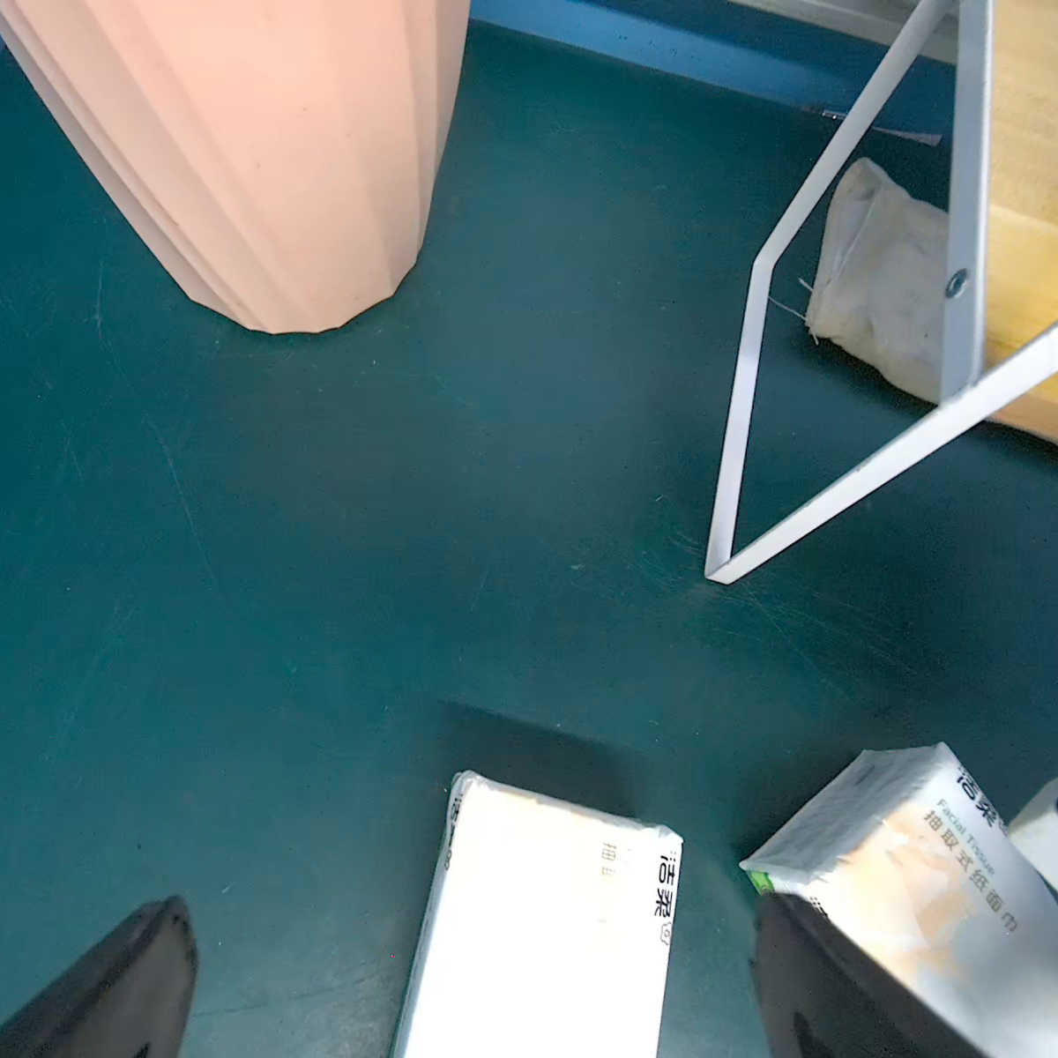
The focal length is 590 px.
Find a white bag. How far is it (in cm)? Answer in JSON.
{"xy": [876, 302], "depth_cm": 33.6}
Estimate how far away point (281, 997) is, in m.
0.240
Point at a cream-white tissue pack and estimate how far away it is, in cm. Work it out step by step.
Position in the image: (547, 931)
Edges: (426, 913), (667, 967)
Size in pixels = √((667 - 426)² + (967 - 913)²) = 247 px
Actual size ≈ 8.9 cm
Depth = focal length × actual size / size in pixels = 590 × 8.9 / 247 = 21.3 cm
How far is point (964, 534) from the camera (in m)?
0.322
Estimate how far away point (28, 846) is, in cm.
24.5
